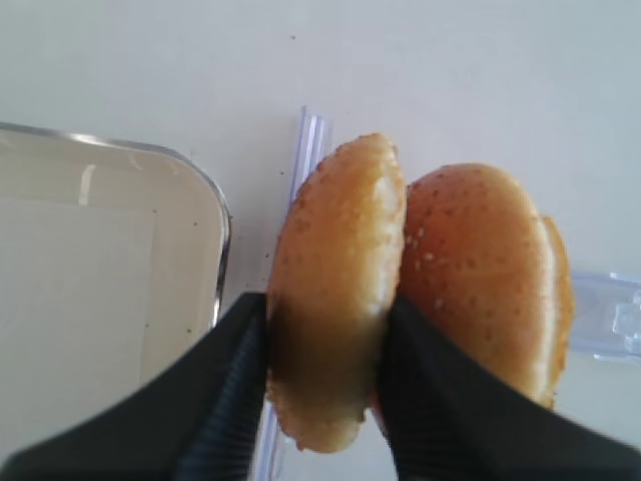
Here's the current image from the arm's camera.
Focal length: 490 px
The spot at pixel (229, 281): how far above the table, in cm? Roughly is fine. Approximately 0 cm.
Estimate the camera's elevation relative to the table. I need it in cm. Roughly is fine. Approximately 20 cm.
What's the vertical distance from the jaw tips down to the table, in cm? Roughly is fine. Approximately 8 cm.
